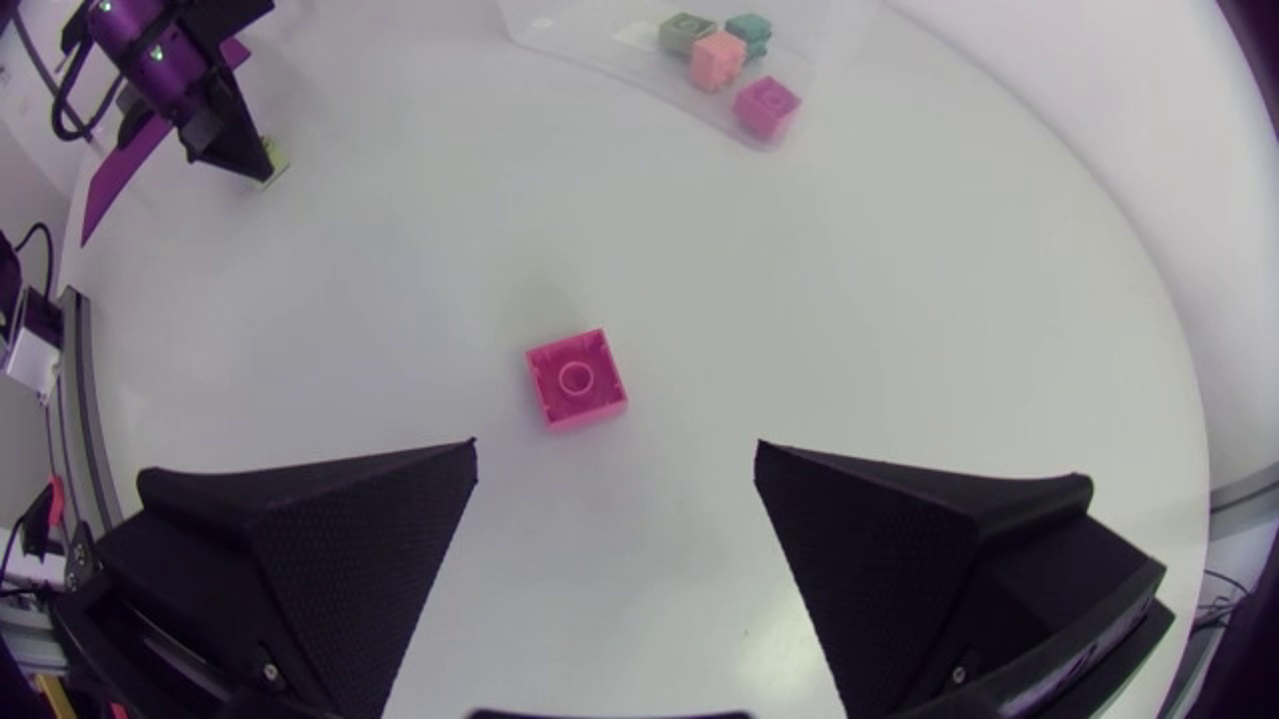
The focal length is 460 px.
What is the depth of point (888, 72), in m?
0.302
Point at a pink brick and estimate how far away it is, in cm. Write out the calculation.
Position in the image: (570, 362)
Edges: (536, 394), (614, 369)
Size in pixels = √((614 − 536)² + (394 − 369)²) = 82 px
True size ≈ 3.2 cm
Depth = focal length × true size / size in pixels = 460 × 3.2 / 82 = 18.0 cm
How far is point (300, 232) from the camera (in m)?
0.226
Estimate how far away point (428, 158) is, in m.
0.245
